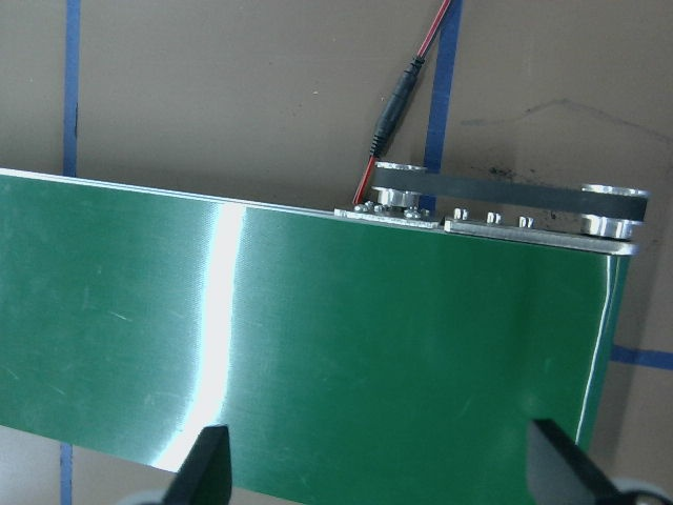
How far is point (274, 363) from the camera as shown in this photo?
24.5 cm

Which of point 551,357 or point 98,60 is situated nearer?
point 551,357

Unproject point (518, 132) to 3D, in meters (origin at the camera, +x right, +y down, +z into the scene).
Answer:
(0.100, -0.067, 0.273)

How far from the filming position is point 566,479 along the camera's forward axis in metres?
0.120

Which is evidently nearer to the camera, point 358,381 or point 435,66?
point 358,381

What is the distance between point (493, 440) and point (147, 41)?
307 millimetres

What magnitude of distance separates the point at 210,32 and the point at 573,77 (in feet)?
0.702

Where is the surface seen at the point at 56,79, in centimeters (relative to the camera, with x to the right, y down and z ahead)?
(-19.2, -11.6, 32.7)

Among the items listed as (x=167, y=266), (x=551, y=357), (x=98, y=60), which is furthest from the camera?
(x=98, y=60)

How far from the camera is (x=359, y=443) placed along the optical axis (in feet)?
0.784

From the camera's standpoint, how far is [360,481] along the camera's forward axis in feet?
0.789

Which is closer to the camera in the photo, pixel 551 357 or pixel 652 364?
pixel 551 357

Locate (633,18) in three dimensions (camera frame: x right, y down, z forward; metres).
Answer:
(0.153, -0.122, 0.253)

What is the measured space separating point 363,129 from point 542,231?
4.93 inches

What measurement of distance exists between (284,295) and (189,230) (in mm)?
59

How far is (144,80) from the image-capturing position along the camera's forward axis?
1.031ft

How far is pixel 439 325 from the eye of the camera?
0.739ft

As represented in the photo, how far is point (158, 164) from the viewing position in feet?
1.052

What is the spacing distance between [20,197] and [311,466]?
21.4 centimetres

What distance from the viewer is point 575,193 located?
20.8 centimetres

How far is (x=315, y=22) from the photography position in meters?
0.287

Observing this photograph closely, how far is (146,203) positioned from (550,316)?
0.204 metres

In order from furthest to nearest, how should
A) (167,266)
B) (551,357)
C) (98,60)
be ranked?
(98,60) → (167,266) → (551,357)
